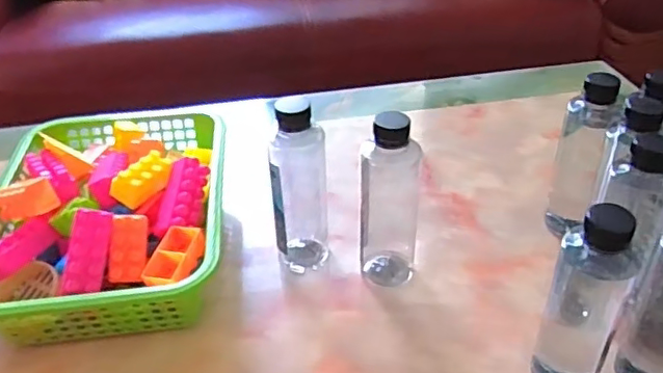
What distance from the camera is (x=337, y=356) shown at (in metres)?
0.523

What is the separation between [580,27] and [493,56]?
0.234 meters

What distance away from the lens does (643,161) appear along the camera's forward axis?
0.472 m

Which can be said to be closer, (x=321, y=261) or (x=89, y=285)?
(x=89, y=285)

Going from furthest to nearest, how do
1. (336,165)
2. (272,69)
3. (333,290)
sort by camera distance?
1. (272,69)
2. (336,165)
3. (333,290)

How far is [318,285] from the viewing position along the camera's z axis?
0.600 m

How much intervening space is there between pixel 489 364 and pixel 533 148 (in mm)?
353

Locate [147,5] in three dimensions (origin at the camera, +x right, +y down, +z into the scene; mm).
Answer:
(-429, -423, 1438)

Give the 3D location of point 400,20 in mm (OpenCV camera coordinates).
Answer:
(156, -374, 1354)

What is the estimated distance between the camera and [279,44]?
1316 millimetres

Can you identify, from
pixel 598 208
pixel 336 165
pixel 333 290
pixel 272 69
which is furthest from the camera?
pixel 272 69

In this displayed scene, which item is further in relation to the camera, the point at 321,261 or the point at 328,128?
the point at 328,128

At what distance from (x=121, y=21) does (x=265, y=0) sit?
32.3cm

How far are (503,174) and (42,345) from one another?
1.713ft

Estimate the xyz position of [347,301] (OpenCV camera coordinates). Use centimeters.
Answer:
(1.6, 11.0, 57.9)

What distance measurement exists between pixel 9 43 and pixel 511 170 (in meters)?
1.068

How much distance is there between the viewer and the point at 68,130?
710mm

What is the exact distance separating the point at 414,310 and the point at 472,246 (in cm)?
11.1

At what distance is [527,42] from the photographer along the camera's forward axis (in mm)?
1357

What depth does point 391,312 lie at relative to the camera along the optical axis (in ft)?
1.862

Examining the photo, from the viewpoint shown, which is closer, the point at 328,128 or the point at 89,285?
the point at 89,285

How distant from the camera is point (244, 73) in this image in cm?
131.2

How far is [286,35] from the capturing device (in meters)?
1.328
